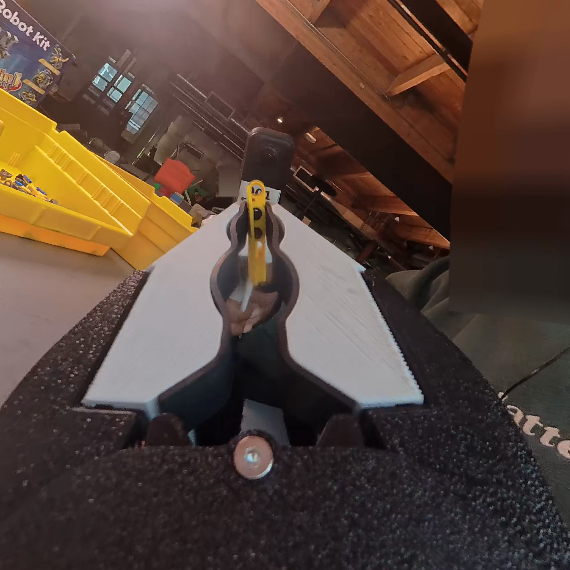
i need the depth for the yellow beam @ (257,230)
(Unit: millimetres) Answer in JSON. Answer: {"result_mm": 140}
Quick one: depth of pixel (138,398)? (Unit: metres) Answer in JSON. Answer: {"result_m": 0.066}
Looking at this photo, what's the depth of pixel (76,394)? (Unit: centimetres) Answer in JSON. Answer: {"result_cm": 6.5}
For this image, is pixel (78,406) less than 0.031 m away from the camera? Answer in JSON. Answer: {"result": false}
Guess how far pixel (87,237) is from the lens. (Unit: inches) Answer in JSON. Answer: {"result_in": 15.7}
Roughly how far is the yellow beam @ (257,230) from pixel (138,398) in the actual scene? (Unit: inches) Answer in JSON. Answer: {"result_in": 3.5}
